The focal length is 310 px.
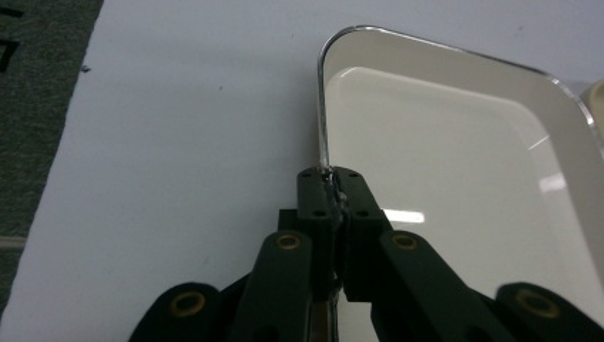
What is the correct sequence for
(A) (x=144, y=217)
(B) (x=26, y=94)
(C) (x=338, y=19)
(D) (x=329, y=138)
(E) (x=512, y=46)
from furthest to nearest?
(B) (x=26, y=94)
(E) (x=512, y=46)
(C) (x=338, y=19)
(D) (x=329, y=138)
(A) (x=144, y=217)

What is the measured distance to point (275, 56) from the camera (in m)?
0.137

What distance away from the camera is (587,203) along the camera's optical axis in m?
0.144

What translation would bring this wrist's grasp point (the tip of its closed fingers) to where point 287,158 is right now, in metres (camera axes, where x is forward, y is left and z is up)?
(0.008, 0.016, 0.011)

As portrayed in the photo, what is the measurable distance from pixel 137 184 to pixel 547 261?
174 mm

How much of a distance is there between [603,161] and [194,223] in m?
0.180

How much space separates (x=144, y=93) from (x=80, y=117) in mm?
23

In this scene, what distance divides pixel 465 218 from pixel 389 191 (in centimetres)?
3.5

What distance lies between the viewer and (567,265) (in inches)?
5.54

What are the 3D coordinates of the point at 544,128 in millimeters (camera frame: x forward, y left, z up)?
(163, -130, 22)

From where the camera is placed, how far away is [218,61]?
128 mm

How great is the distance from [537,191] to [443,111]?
0.191 feet

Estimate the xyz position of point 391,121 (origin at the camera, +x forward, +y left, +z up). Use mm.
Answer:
(136, -40, 21)

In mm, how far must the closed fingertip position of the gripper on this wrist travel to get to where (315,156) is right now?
19

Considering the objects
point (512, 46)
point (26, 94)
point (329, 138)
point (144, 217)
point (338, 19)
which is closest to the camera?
point (144, 217)

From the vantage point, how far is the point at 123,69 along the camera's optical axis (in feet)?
0.381

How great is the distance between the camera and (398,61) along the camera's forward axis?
0.462 feet

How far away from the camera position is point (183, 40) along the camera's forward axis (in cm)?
12.7

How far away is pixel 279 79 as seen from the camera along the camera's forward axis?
0.133 meters

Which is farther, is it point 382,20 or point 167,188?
point 382,20

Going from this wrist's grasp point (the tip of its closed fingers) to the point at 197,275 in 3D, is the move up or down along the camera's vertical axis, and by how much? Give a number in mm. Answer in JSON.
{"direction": "down", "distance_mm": 27}

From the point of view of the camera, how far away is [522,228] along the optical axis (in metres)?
0.139

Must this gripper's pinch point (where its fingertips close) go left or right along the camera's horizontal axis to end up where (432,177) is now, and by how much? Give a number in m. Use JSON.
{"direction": "right", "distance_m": 0.045}

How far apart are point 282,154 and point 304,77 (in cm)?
3.9

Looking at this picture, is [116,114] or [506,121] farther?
[506,121]

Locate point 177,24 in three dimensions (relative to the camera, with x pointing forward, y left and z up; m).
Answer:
(0.129, 0.052, 0.061)
